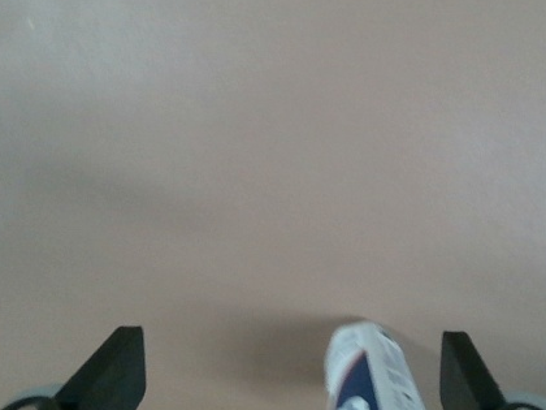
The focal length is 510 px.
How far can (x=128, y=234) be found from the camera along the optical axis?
20.79 inches

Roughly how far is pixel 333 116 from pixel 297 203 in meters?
0.095

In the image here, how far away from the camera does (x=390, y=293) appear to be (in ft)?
1.680

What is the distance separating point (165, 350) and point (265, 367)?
0.104 meters

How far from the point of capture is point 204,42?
1.631 feet

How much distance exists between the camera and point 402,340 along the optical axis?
1.697ft

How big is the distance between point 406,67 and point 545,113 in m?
0.149

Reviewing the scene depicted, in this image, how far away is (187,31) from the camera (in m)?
0.497

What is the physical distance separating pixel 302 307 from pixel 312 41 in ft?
0.881

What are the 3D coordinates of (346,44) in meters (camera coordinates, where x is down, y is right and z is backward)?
(-0.158, 0.073, -0.485)

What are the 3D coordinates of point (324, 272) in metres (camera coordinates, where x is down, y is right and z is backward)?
(0.068, 0.053, -0.515)

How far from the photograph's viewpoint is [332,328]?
522 millimetres

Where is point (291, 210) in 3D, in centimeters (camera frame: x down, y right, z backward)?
(0.5, 2.0, -51.0)

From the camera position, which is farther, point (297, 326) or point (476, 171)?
point (297, 326)

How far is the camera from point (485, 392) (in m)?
0.115

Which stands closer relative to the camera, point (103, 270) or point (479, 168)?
point (479, 168)

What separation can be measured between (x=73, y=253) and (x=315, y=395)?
286mm

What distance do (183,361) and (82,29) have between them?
348mm

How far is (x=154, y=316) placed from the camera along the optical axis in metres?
0.536

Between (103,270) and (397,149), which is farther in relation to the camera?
(103,270)

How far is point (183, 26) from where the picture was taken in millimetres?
497
